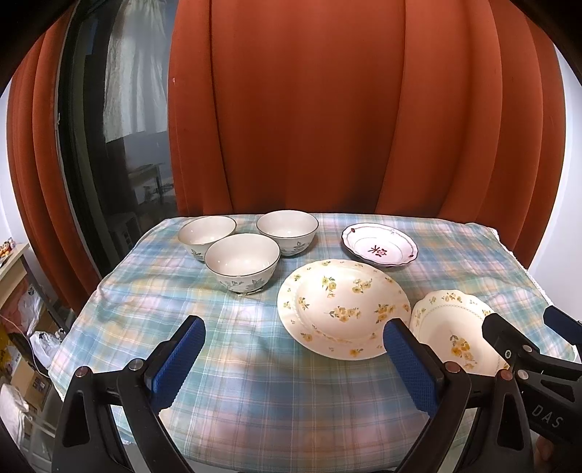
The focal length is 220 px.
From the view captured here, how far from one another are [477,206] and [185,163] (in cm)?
94.9

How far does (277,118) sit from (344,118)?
0.166m

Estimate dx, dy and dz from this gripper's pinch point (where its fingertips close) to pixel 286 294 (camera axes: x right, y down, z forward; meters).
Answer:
(-0.010, 0.025, 0.201)

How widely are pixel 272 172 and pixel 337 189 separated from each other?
0.185m

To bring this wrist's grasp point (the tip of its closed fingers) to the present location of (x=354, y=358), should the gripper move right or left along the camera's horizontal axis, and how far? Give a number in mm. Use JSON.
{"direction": "right", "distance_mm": 73}

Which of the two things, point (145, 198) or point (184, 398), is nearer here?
point (184, 398)

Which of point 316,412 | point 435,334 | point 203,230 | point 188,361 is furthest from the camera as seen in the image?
point 203,230

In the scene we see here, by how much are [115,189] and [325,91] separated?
1205 mm

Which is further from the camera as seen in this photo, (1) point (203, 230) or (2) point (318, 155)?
(2) point (318, 155)

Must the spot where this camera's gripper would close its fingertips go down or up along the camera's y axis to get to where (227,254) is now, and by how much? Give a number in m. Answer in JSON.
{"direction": "up", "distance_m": 0.034}

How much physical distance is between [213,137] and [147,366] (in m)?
0.563

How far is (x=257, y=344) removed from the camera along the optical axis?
0.291 metres

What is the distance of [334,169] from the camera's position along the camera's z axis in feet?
1.842

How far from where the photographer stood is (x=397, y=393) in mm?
222

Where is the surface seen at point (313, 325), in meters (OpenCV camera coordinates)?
(0.027, 0.102, 0.306)

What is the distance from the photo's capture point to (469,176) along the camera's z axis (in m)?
0.499

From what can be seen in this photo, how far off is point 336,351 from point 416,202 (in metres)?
0.555

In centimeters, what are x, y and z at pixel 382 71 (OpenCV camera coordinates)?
(21.6, -44.7, 37.6)

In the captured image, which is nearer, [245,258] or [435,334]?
[435,334]

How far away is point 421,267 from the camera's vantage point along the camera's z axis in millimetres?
436

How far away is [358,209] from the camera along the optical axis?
0.630 meters

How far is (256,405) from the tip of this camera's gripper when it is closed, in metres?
0.173

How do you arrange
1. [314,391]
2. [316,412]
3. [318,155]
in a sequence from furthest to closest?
1. [318,155]
2. [314,391]
3. [316,412]

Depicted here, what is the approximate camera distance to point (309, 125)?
1.591ft

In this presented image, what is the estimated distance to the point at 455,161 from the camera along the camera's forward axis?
0.503m

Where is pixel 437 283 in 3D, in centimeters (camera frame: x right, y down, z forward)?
(29.8, 6.1, 39.1)

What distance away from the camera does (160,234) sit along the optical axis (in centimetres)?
55.2
